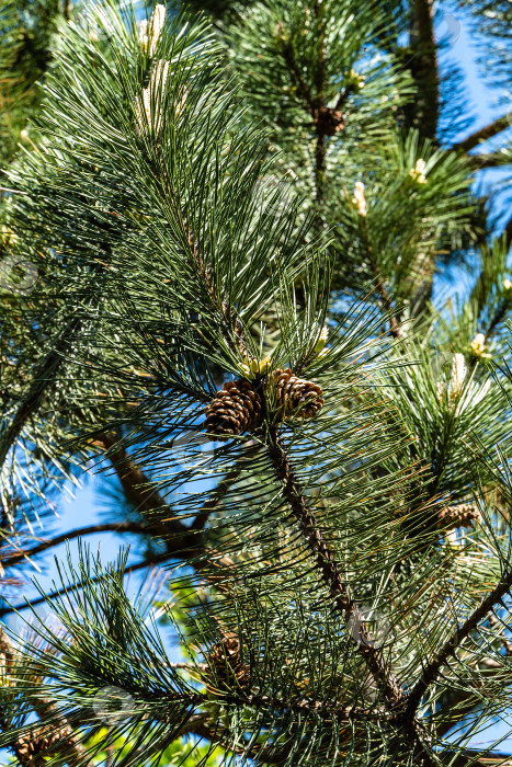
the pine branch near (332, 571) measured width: 1.7 cm
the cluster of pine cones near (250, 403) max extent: 11.4 cm
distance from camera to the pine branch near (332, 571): 118.0 cm
